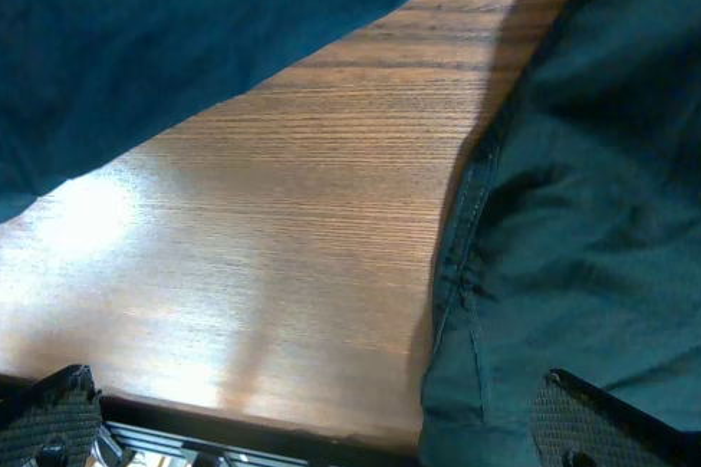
[request] I need to center on the cloth at <608, 278>. Shift left or right?
[reply] right
[request] If the end effector travels 220 mm straight along where it's pointed, does it stop short of the cloth at <608, 278>? Yes or no?
[reply] no
